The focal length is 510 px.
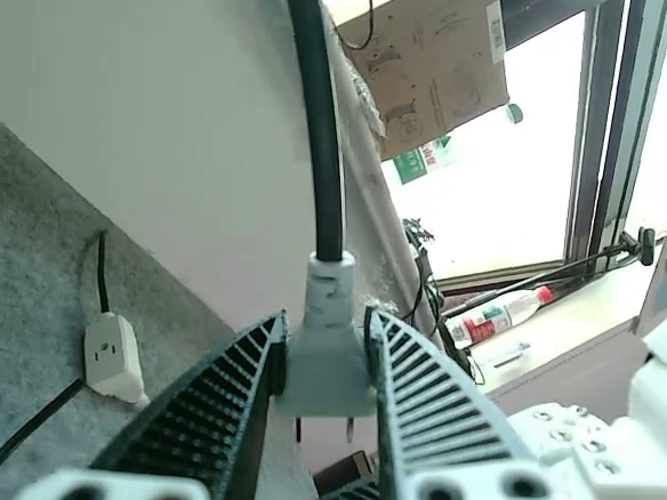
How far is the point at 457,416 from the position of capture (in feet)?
0.300

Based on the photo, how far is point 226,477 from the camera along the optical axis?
0.081 m

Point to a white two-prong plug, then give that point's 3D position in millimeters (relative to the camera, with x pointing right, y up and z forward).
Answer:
(326, 364), at (-2, -29, 129)

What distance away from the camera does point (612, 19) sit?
4.122 feet

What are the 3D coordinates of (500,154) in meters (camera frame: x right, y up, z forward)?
(0.478, 0.272, 1.482)

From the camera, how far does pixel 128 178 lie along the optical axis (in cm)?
47.2

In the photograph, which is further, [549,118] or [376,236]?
[549,118]

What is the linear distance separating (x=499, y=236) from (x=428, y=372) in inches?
66.86

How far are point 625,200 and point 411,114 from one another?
4.097 feet

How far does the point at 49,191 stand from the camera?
44.0cm

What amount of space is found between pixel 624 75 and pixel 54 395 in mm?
1493

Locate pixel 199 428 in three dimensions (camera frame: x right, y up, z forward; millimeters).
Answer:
(-23, -31, 90)

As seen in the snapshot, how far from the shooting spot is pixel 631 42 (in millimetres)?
1292

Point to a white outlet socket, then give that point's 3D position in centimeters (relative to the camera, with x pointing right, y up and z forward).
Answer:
[113, 360], at (-14.3, -7.2, 33.4)

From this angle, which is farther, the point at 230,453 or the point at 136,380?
the point at 136,380

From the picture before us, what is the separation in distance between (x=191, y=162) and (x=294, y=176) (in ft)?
0.359

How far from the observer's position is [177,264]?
0.561m

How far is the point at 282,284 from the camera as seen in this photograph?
648 millimetres

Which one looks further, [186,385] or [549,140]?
[549,140]
